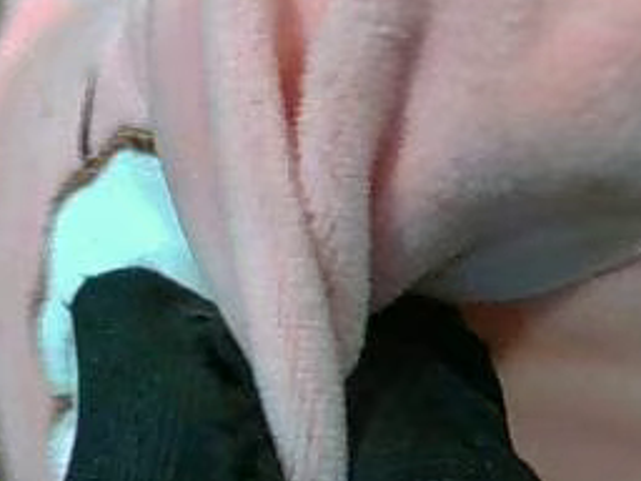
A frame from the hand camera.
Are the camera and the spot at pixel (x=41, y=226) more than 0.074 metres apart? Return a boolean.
True
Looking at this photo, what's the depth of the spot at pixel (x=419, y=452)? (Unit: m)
Roughly 0.066 metres from the viewpoint.
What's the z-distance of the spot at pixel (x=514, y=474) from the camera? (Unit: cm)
Its depth is about 6.6 centimetres.
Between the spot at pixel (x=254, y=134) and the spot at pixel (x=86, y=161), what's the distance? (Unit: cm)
About 6.2 centimetres, straight-line.
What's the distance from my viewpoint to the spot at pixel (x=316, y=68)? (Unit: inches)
The depth is 2.6 inches.
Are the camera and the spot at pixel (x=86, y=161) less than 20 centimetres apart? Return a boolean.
True
